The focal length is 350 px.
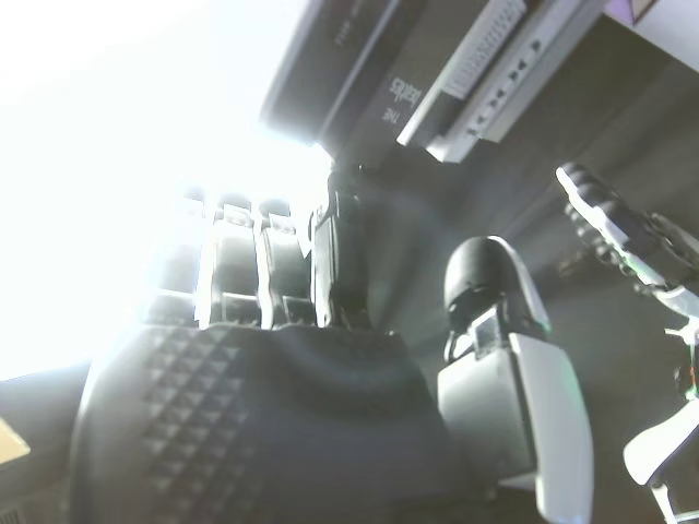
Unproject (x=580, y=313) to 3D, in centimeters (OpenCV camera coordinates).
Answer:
(41.2, 5.8, 61.2)

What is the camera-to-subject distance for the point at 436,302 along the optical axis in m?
0.736

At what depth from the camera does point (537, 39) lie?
6.70 inches

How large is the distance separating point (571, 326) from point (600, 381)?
0.372 feet

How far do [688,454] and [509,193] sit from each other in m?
0.454

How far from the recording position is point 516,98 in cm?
20.0

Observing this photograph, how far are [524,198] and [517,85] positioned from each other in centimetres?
47.5

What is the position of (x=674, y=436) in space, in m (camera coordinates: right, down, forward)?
(0.402, 0.192, 0.405)

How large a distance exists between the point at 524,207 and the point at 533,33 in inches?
19.84

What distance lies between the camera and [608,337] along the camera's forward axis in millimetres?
596

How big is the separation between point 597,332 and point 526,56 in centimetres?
59.1

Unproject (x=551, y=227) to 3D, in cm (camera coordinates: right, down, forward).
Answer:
(35.2, -9.5, 60.3)

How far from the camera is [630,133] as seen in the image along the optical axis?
0.516 metres

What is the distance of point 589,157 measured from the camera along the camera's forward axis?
55.0cm

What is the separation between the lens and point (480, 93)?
0.178 metres

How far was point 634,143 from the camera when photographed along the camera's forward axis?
1.695 feet

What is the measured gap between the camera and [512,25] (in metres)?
0.156
